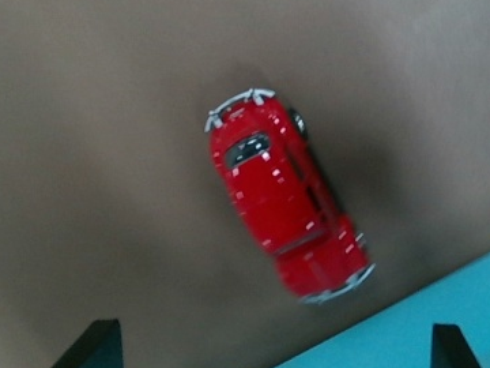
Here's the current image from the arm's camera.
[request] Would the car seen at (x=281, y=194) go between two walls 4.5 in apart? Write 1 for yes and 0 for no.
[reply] 1
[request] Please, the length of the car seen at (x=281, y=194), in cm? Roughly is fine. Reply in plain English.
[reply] Physically, the car seen at (x=281, y=194) is about 12 cm in length.
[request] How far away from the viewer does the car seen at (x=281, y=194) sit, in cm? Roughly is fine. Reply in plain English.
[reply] From the viewpoint of this photo, the car seen at (x=281, y=194) is 25 cm away.
